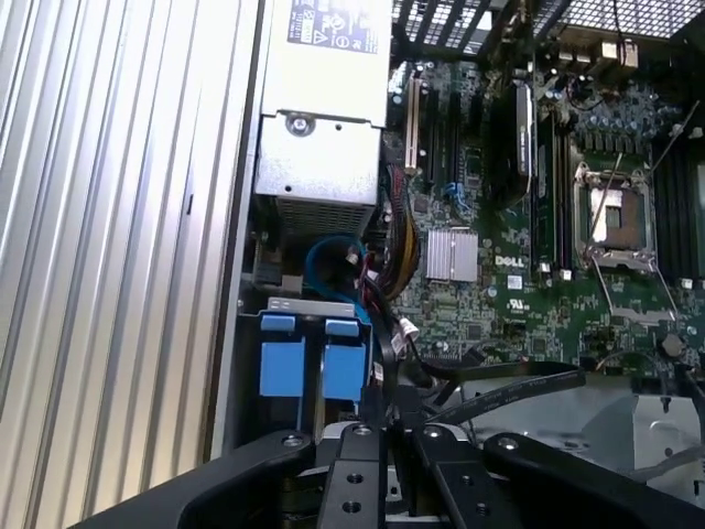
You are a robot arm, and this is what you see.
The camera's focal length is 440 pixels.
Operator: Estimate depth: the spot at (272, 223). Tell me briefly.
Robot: Along the camera's viewing axis, the spot at (272, 223) is 25.0 centimeters out.
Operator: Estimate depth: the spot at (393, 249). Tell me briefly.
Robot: Along the camera's viewing axis, the spot at (393, 249) is 29.9 centimeters out.
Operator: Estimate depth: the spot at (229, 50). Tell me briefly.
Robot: Along the camera's viewing axis, the spot at (229, 50) is 40.8 centimeters out.
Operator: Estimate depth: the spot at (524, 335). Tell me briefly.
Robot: Along the camera's viewing axis, the spot at (524, 335) is 37.0 centimeters out.
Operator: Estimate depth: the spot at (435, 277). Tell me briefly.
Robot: Along the camera's viewing axis, the spot at (435, 277) is 36.4 centimeters out.
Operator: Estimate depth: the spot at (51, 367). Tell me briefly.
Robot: Along the camera's viewing axis, the spot at (51, 367) is 34.2 centimeters out.
